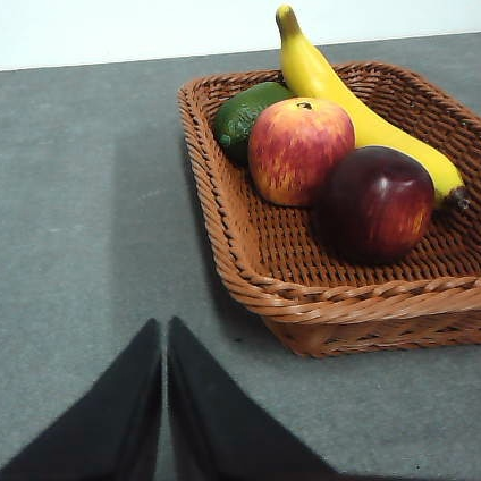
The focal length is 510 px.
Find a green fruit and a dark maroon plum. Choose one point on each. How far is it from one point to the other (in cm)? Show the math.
Green fruit: at (245, 116), depth ≈ 38.5 cm
Dark maroon plum: at (376, 202), depth ≈ 27.4 cm
Gap across the image ≈ 8.4 cm
Depth gap = 38.5 - 27.4 = 11.1 cm
Straight-line distance = √(gap across the image² + depth gap²) = √(8.4² + 11.1²) = 13.9 cm
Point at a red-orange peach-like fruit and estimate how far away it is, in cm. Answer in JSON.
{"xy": [300, 149], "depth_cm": 32.1}
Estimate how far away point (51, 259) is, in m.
0.34
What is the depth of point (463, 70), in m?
0.60
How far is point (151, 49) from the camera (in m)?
0.70
